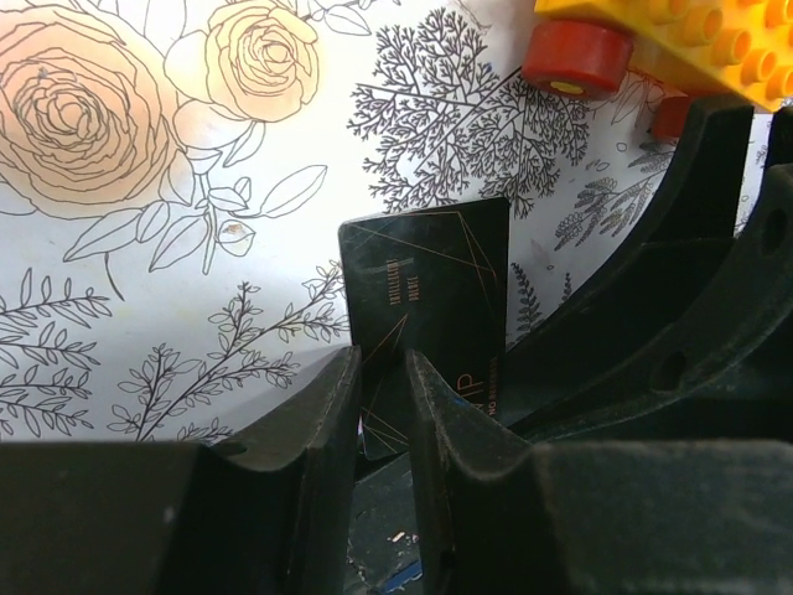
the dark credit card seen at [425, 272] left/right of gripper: right
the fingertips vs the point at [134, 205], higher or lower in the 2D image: lower
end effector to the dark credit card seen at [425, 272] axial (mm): 23
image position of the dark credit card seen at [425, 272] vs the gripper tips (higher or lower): higher
